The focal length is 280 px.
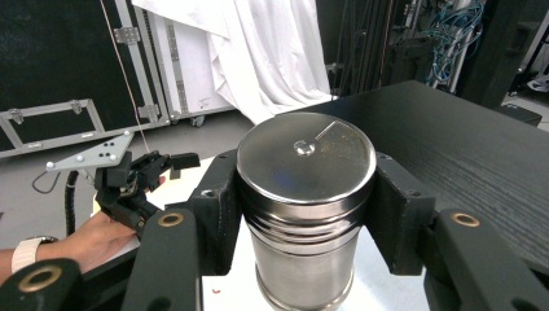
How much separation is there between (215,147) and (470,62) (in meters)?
1.91

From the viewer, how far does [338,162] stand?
85 mm

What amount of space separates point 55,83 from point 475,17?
2567 mm

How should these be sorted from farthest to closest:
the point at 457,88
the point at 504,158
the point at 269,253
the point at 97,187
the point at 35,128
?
the point at 457,88
the point at 35,128
the point at 97,187
the point at 504,158
the point at 269,253

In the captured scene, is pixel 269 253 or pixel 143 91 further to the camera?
pixel 143 91

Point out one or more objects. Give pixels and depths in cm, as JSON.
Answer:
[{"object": "small black shelf table", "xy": [468, 144], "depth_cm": 23.4}, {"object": "steel canister", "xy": [304, 209], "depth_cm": 7.4}]

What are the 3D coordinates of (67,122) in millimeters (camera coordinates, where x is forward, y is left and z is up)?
(1606, 1187, 189)

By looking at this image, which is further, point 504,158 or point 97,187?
point 97,187

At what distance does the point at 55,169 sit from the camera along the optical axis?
0.996ft

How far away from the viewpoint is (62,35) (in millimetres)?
1394

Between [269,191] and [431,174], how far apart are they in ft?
0.56

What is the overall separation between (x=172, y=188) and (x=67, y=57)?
1409mm

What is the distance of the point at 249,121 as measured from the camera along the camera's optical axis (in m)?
2.01

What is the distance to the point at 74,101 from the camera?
156.4 cm

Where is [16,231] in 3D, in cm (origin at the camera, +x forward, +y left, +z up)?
(128.9, 119.1, -35.2)

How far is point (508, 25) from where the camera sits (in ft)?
5.77

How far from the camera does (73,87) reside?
1.53m

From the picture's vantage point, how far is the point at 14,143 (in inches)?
60.79
